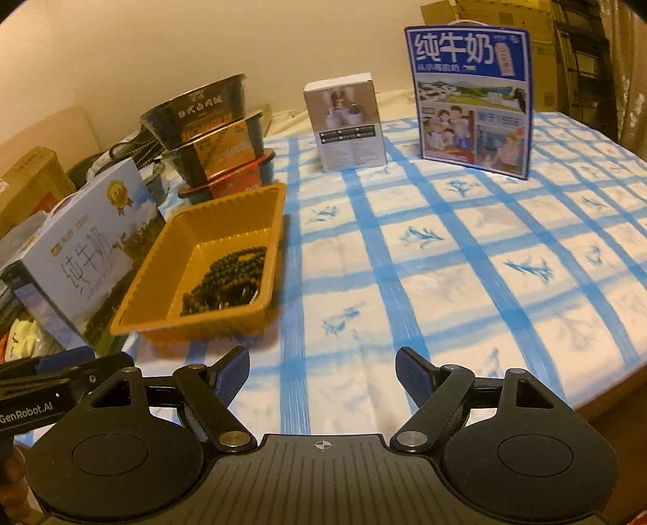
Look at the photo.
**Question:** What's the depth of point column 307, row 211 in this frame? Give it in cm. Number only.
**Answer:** 50.6

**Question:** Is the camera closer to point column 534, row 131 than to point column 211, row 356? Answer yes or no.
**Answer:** no

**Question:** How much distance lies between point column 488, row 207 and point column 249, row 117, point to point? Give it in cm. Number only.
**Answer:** 43.8

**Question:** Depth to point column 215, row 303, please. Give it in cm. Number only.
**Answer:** 35.6

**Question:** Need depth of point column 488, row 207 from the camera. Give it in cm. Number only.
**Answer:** 40.6

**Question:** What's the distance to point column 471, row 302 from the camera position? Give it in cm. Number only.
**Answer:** 29.1

